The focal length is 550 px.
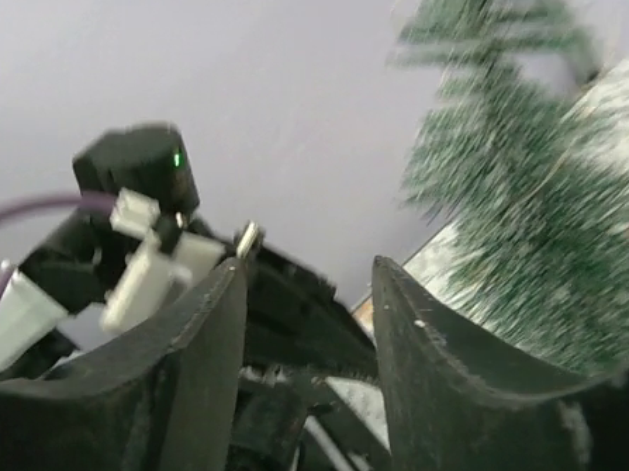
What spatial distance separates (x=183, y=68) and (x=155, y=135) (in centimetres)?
42.7

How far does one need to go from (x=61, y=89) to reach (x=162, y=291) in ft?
1.77

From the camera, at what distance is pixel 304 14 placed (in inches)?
30.07

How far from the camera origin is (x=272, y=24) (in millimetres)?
751

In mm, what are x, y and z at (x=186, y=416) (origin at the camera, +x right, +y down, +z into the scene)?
(-21, 30, 94)

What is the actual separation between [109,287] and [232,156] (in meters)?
0.42

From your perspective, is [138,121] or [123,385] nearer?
[123,385]

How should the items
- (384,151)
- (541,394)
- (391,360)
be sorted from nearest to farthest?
(541,394) → (391,360) → (384,151)

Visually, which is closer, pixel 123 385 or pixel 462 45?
pixel 123 385

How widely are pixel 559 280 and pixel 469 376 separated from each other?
0.607ft

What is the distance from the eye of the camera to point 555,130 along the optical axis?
22.9 cm

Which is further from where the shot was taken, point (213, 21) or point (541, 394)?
point (213, 21)

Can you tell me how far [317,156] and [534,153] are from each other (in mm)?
596

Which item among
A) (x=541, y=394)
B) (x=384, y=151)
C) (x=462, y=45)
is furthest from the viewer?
(x=384, y=151)

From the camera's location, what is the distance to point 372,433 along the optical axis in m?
0.59

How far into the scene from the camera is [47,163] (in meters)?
0.70

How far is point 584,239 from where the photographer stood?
0.763 ft

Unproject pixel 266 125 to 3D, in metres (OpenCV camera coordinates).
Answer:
(-0.068, -0.157, 0.777)

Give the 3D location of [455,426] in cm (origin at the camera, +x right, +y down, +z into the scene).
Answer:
(1.8, 2.5, 7.3)

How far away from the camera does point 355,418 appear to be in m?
0.62

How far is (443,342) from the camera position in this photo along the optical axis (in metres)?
0.09

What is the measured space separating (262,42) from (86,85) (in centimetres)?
24.0

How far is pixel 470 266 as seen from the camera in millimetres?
259
